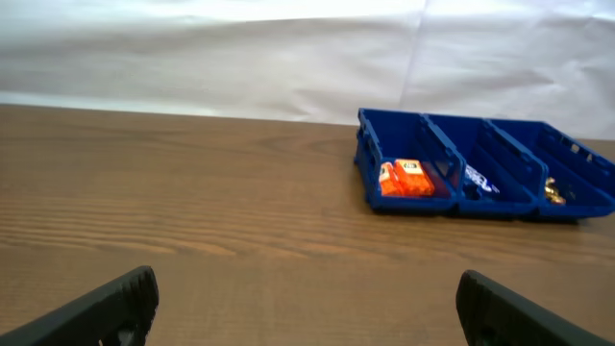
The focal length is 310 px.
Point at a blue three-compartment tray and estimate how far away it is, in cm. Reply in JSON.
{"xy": [520, 152], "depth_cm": 38.7}
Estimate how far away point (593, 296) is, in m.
0.305
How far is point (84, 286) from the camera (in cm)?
27.3
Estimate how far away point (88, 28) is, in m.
0.514
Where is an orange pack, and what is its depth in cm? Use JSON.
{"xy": [417, 186], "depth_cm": 38.5}
